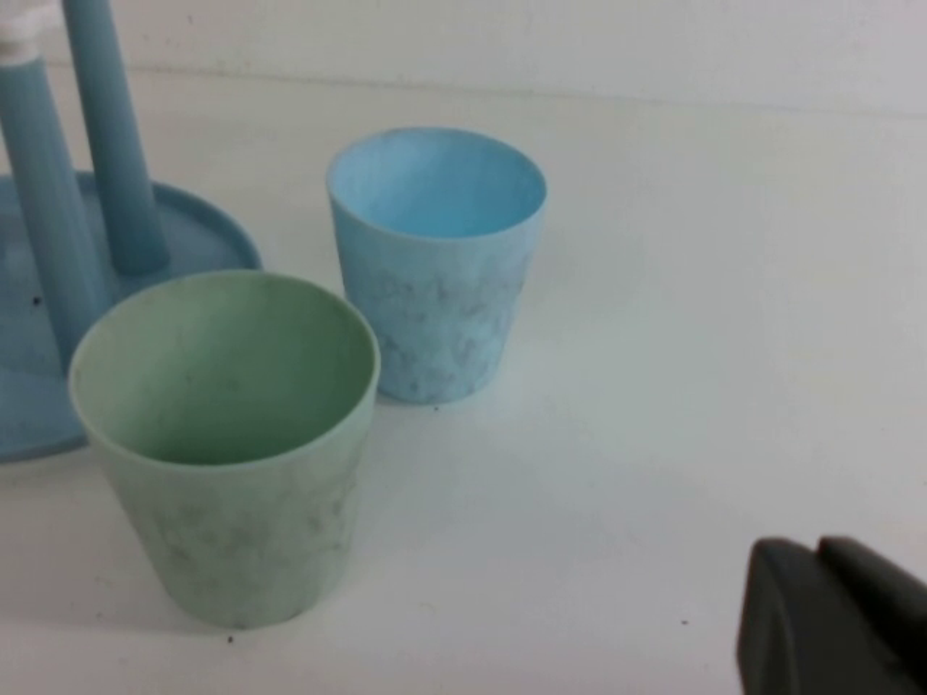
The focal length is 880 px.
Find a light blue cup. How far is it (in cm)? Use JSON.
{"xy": [436, 206], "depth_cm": 35.4}
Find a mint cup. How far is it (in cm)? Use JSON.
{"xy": [223, 387], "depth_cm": 27.5}
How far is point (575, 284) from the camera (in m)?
0.420
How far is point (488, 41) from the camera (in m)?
0.563
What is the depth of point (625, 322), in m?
0.399
